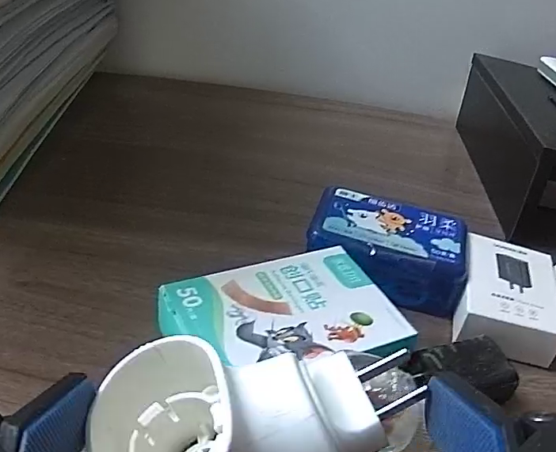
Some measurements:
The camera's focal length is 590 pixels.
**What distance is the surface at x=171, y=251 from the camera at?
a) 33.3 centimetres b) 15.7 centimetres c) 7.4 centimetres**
a)

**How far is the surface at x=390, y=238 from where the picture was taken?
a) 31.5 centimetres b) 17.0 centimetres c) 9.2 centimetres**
a)

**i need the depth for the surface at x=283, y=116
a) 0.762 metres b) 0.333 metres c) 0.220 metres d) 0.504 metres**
d)

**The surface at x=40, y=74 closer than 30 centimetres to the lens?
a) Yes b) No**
b)

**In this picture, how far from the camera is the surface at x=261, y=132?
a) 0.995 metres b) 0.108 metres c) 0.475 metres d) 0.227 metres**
c)

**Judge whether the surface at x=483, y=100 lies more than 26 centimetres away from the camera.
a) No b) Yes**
b)

